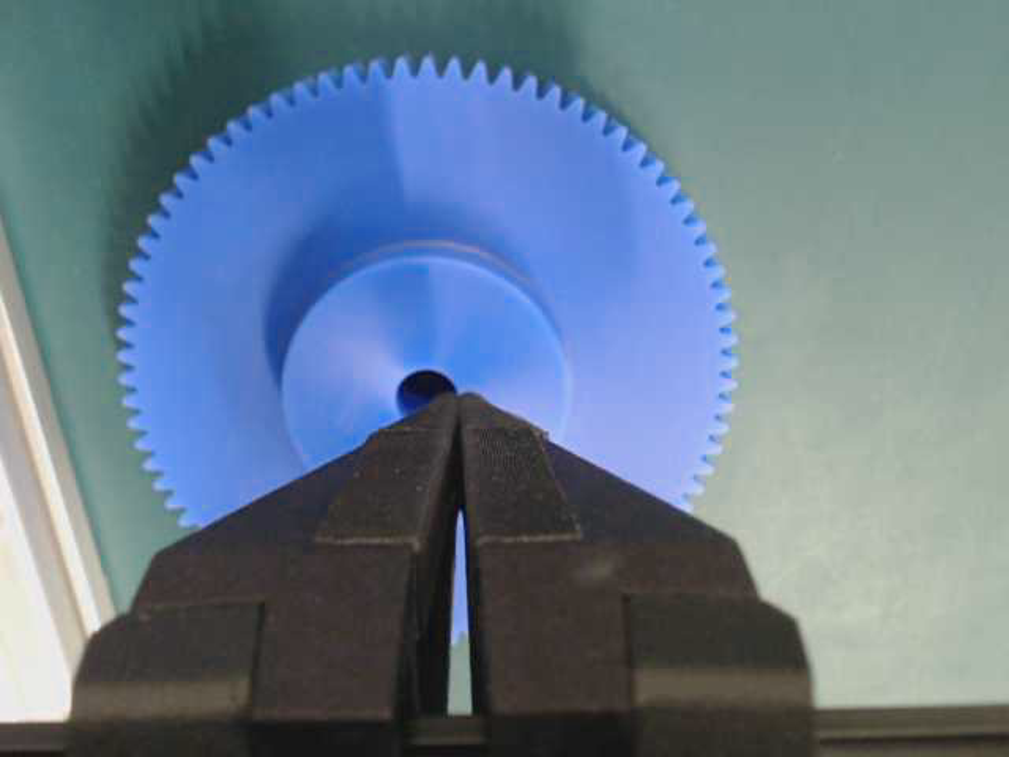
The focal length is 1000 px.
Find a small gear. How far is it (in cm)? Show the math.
Position in the image: (428, 302)
Opposite edges: (128, 297), (722, 276)
Apparent size = √((722 - 128)² + (297 - 276)²) = 594 px
Actual size ≈ 12.0 cm
Distance = focal length × actual size / apparent size = 1000 × 12.0 / 594 = 20.2 cm
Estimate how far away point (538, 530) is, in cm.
10.1
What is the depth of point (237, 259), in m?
0.199
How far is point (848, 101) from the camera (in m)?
0.204
